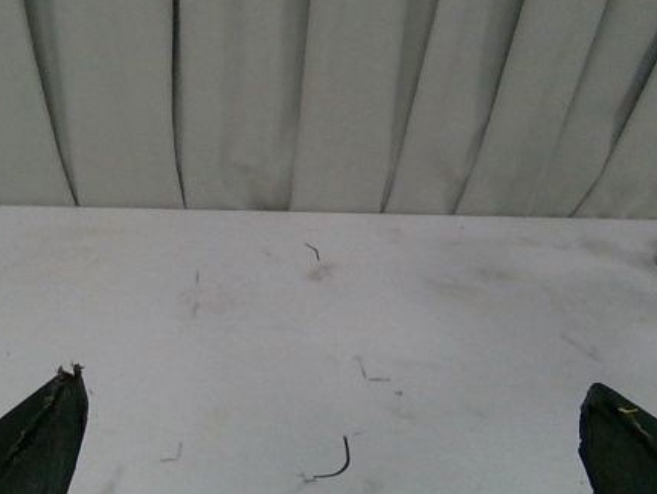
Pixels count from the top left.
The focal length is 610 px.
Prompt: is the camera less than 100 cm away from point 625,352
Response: Yes

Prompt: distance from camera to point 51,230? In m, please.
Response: Around 0.626 m.

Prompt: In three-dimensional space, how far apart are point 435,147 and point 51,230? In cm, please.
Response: I'd say 42.3 cm.

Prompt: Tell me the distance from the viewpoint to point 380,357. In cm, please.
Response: About 50.5 cm from the camera.

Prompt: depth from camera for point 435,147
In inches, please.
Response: Approximately 26.3 in.

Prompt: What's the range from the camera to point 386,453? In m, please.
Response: I'd say 0.418 m.

